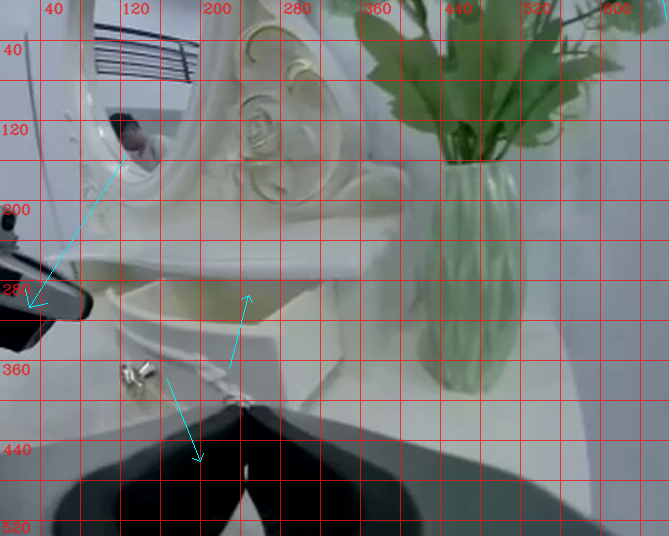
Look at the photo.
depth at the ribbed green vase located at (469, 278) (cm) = 14.9
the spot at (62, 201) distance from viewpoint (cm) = 78.9
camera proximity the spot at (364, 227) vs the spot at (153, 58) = spot at (364, 227)
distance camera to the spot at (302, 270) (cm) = 15.2
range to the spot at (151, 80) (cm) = 333.1
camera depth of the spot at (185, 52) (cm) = 374.5
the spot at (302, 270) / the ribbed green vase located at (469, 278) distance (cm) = 8.3
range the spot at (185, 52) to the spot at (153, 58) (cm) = 63.8
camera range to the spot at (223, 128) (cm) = 30.3
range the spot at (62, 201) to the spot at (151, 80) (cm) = 389.4
